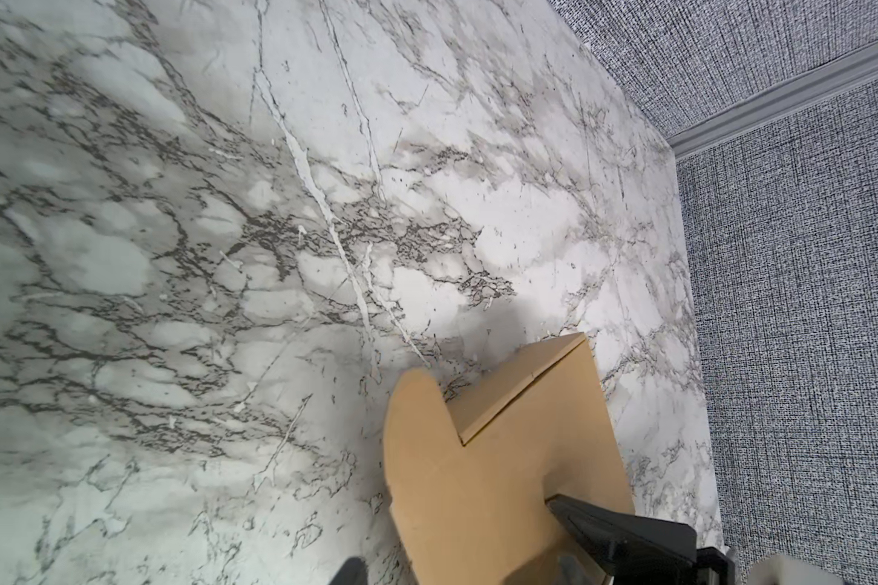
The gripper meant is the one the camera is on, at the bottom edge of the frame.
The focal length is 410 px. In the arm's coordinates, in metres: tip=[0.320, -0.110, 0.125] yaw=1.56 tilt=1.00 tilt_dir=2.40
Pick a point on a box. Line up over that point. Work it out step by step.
Box: at (503, 447)
Spot straight below the gripper: (254, 518)
Offset right in the image ~ 0.110 m
Offset up in the image ~ 0.026 m
Image right, in the arm's axes = (cos(yaw), sin(yaw)) = (cos(1.56), sin(1.56)) = (0.011, 1.000)
Image up, in the arm's axes = (-sin(yaw), cos(yaw)) = (-1.000, 0.011)
Move = offset right * image right + offset up * image up = 0.110 * (0.011, 1.000) + 0.026 * (-1.000, 0.011) = (-0.025, 0.110) m
Target = tip + move = (0.320, -0.110) + (-0.025, 0.110) = (0.295, 0.000) m
Distance to move = sqrt((-0.025)**2 + 0.110**2) = 0.113 m
Lined up before moving (within 0.02 m)? 0.113 >= 0.02, so no
